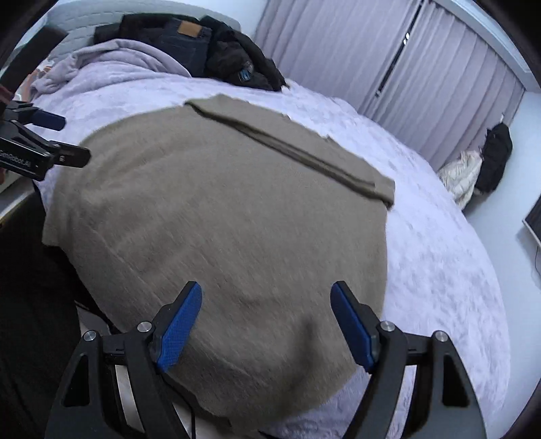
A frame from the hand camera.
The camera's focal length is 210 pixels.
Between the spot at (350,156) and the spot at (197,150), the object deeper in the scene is the spot at (350,156).
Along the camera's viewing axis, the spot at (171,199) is 0.16 m out.
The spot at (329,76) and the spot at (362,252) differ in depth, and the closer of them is the spot at (362,252).
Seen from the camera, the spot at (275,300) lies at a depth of 0.14 m.
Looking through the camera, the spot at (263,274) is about 0.15 m away.
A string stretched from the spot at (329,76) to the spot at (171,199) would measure 2.04 m.
